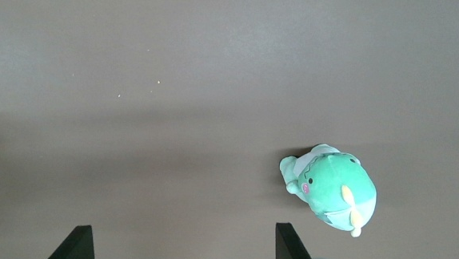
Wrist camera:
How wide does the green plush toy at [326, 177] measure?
Just about 10.0 cm.
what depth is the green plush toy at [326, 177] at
About 43.5 cm.
